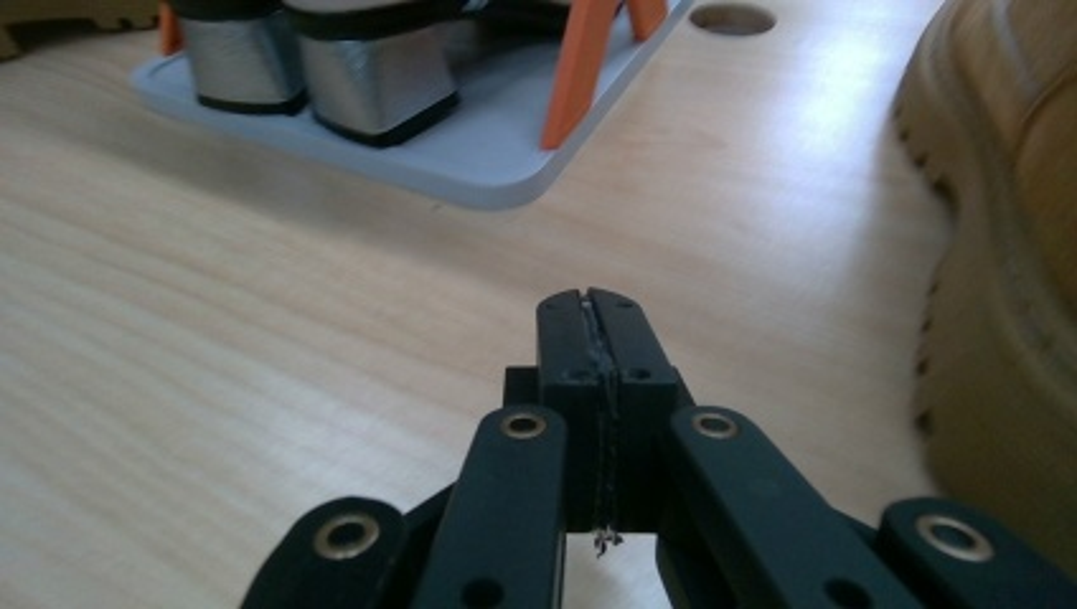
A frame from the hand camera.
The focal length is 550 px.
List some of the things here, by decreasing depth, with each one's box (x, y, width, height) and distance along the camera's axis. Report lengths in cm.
orange plastic bracket: [157, 3, 26, 53], 29.8 cm
silver metal cylinder: [180, 10, 125, 104], 23.7 cm
gray plastic tray: [132, 0, 559, 208], 22.7 cm
orange plastic bracket: [541, 0, 127, 150], 21.9 cm
silver metal cylinder: [300, 28, 157, 119], 21.9 cm
tan leather boot: [897, 0, 180, 573], 17.6 cm

